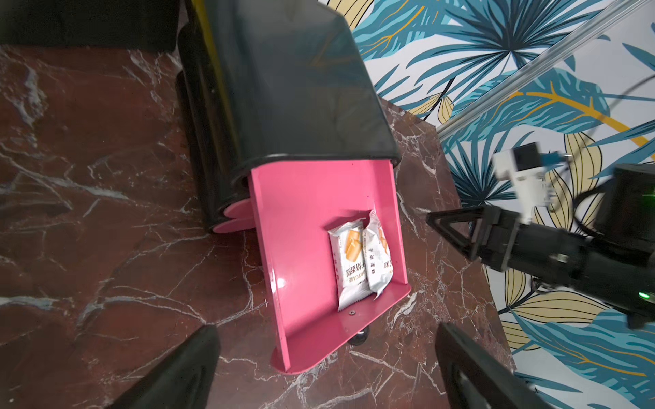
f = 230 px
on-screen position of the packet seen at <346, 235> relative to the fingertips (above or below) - above
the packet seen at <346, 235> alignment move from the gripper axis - 0.022 meters to the right, then 0.049 meters down
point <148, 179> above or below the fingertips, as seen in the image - above
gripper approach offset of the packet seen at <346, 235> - 0.140 meters
